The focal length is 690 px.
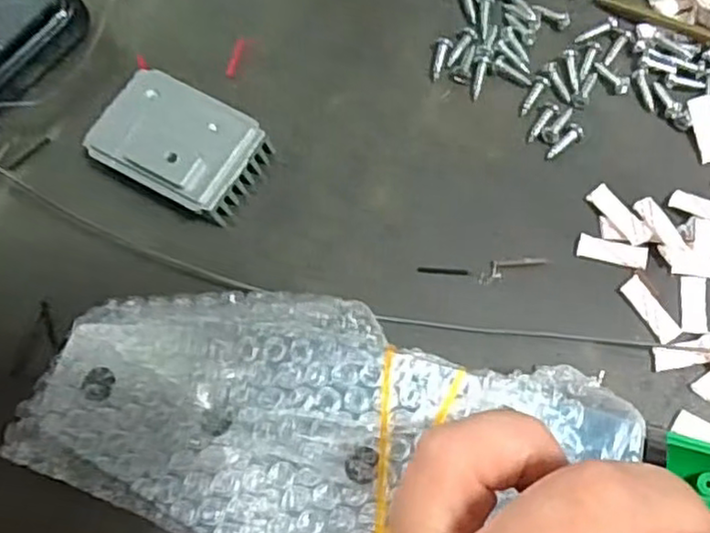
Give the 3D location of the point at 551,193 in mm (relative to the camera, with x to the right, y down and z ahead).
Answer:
(63, -23, 212)

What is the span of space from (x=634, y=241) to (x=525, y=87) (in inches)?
2.51

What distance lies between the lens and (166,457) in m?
0.185

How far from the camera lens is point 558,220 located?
0.208 m

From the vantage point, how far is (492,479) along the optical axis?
126mm

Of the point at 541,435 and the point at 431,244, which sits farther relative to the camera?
the point at 431,244

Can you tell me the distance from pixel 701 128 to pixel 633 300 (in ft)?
0.206

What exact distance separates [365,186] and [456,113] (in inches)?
1.51

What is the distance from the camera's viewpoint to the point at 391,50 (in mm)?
241

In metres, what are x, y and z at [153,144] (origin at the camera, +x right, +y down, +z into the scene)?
(-0.055, -0.034, 0.224)

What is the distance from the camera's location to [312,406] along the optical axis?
17.7 centimetres

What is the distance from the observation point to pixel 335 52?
245mm

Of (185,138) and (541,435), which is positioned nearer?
(541,435)

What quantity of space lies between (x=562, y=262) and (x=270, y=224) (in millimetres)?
91

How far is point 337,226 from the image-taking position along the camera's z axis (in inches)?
8.77

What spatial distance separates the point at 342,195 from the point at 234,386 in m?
0.072

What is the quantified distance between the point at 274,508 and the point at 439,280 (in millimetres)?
80

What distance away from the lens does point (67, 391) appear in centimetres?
20.1

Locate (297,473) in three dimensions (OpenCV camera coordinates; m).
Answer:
(-0.013, 0.052, 0.173)

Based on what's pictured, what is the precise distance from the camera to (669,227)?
0.643ft
